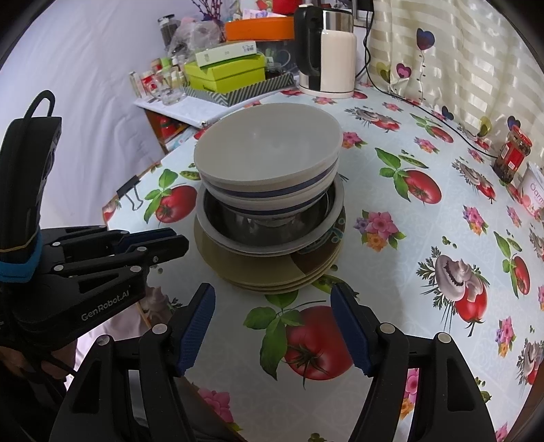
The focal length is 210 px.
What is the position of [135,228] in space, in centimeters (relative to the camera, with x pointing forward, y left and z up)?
(25.3, 19.3, -0.8)

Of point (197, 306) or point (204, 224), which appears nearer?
point (197, 306)

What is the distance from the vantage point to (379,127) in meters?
0.34

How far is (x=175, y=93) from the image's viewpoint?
1.763 ft

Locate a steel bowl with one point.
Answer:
(272, 224)

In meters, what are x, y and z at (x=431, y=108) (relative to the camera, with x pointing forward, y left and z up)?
(0.413, -0.457, 0.334)

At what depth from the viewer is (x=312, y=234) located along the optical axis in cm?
14.8

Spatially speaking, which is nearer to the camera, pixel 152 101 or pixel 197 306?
pixel 197 306

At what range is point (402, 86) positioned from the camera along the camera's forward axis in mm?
440

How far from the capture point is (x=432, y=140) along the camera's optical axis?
31.9 cm

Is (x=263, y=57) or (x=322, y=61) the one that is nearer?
(x=322, y=61)

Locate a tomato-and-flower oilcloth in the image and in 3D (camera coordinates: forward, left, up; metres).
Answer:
(425, 238), at (0.199, -0.180, -0.018)

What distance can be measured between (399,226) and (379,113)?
0.31m

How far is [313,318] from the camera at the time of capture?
0.17 meters

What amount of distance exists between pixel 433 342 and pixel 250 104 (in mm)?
489

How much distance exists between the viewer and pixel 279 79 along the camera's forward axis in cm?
47.3

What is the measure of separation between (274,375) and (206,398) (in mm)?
66

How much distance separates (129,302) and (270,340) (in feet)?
0.39

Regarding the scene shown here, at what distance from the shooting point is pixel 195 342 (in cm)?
7.8
